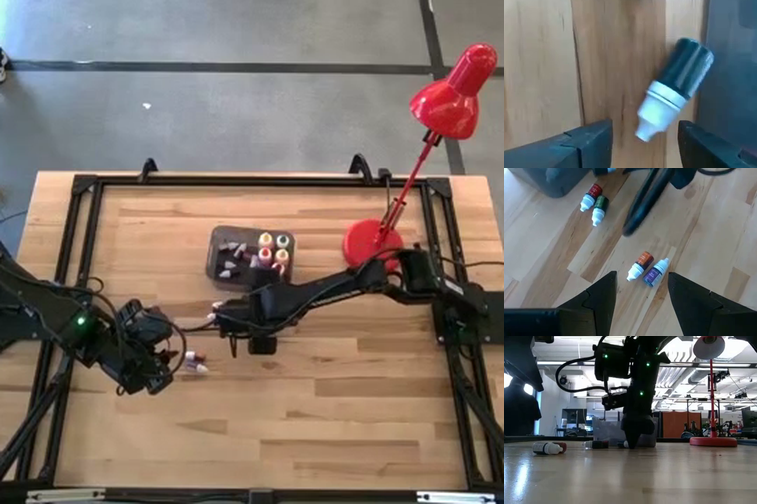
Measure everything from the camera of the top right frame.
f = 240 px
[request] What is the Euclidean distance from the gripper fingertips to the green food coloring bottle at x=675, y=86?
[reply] 0.026 meters
